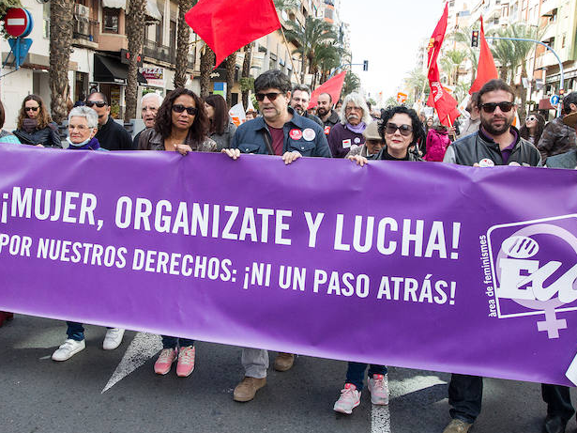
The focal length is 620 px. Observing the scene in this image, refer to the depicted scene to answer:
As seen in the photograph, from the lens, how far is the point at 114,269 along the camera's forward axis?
12.6 feet

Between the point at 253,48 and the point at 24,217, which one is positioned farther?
the point at 253,48

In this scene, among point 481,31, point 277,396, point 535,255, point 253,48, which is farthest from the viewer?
point 253,48

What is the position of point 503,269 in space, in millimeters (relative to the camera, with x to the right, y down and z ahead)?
(1130, 276, 3202)

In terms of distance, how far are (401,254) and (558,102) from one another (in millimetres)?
36864

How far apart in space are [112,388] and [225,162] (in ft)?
5.08

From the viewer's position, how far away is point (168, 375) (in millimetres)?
4079

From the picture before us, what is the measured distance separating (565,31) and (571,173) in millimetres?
53640

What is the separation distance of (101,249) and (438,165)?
209cm

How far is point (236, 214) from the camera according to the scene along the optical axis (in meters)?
3.68

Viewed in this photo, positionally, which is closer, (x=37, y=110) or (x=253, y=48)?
(x=37, y=110)

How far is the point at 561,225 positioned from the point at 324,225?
1.27 m

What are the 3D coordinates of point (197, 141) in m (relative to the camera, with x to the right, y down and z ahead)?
(-0.61, -0.51, 4.24)

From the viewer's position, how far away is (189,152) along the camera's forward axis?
3817 mm

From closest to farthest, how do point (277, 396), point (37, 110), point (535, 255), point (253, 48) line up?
point (535, 255) < point (277, 396) < point (37, 110) < point (253, 48)

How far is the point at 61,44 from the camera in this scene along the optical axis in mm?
13374

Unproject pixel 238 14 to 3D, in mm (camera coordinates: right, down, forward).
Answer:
(-391, -1599, 4962)

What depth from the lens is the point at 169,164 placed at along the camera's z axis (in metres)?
3.86

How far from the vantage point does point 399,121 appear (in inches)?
144

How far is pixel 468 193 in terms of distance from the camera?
10.8ft

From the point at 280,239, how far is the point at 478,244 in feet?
3.63

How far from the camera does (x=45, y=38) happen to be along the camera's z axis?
26082 millimetres
